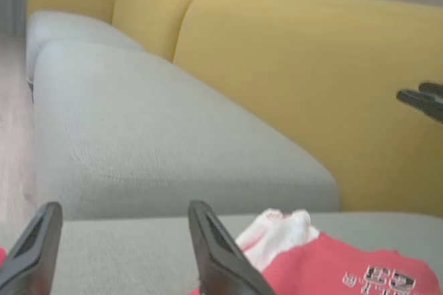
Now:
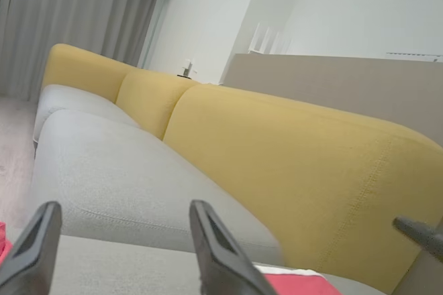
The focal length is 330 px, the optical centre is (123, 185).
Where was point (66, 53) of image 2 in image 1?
out of view
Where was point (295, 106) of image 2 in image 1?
[342, 2]
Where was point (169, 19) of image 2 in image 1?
out of view
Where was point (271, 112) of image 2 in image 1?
[310, 12]
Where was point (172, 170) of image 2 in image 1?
[196, 101]
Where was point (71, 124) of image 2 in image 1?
[68, 58]
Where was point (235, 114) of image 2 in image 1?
[262, 20]
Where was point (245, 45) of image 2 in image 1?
out of view
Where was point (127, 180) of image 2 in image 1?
[148, 124]
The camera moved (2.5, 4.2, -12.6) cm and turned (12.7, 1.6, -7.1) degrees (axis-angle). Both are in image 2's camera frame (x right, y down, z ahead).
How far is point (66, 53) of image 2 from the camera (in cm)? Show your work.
Same point in image 1: out of view, so can't triangulate
Estimated depth ~ 261.3 cm
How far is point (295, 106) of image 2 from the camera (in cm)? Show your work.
Same point in image 1: (342, 2)
Lens distortion: too large to triangulate
Estimated depth ~ 97.5 cm
